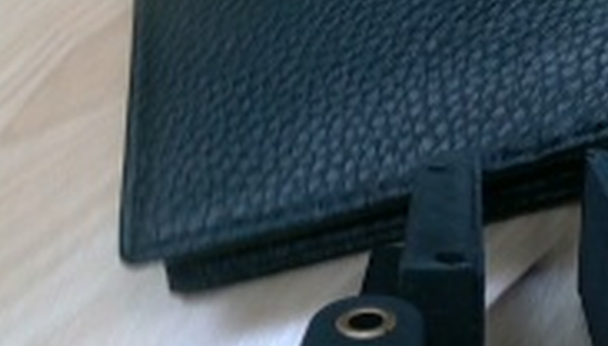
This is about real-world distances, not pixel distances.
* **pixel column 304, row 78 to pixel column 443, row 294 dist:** 6 cm
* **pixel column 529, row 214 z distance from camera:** 10 cm
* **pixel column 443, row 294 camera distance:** 7 cm
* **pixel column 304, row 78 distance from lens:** 12 cm
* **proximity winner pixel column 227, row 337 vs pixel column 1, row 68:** Pixel column 227, row 337
